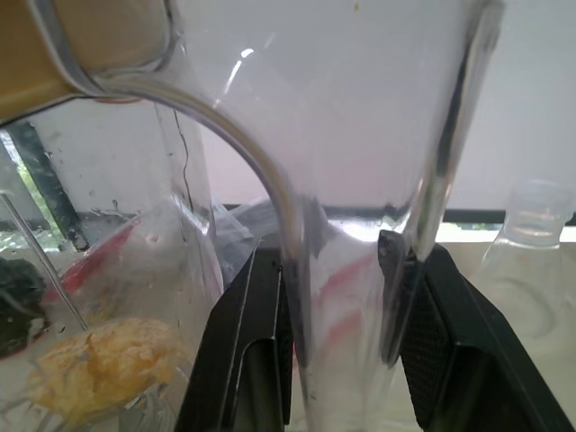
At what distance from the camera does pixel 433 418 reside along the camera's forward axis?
0.221ft

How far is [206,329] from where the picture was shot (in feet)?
0.20

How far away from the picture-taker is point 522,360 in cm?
6.3

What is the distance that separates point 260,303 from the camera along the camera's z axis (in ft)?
0.22

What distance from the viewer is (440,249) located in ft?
0.27

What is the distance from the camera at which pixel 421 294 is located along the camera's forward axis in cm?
7.0

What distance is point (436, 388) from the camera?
0.06 meters

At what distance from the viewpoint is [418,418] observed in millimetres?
76
